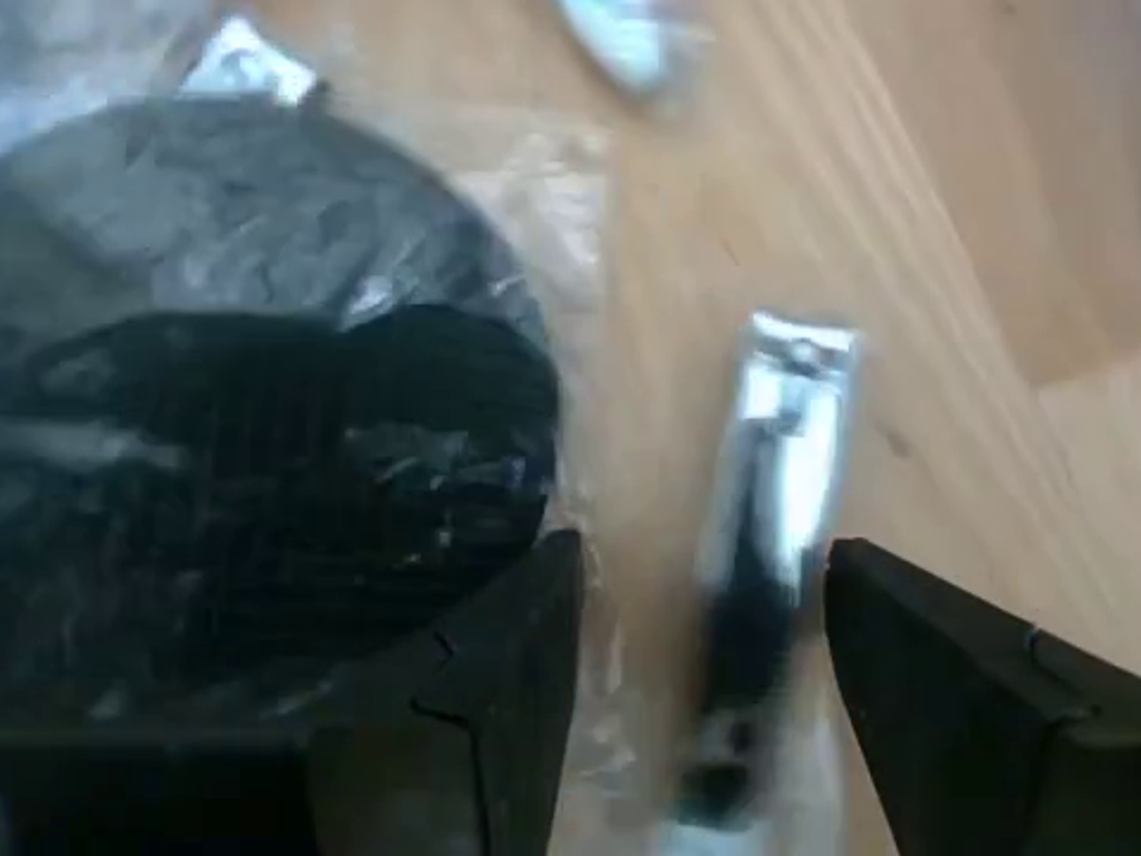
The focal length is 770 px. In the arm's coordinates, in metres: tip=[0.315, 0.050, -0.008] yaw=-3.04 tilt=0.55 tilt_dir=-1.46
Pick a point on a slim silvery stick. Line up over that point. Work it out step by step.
Slim silvery stick: at (771, 514)
Going straight down, the gripper lands at: (698, 564)
Error right in the image ≈ 0.010 m
Error up in the image ≈ 0.006 m
Image right, in the arm's axes = (cos(yaw), sin(yaw)) = (cos(-3.04), sin(-3.04)) = (-0.995, -0.101)
Image up, in the arm's axes = (-sin(yaw), cos(yaw)) = (0.101, -0.995)
Move = error right × image right + error up × image up = 0.010 × (-0.995, -0.101) + 0.006 × (0.101, -0.995) = (-0.009, -0.007) m
Target = tip + move = (0.315, 0.050) + (-0.009, -0.007) = (0.306, 0.043) m
Distance to move = √((-0.009)² + (-0.007)²) = 0.011 m
Lined up to begin with (within 0.02 m)? 0.011 < 0.02, so yes
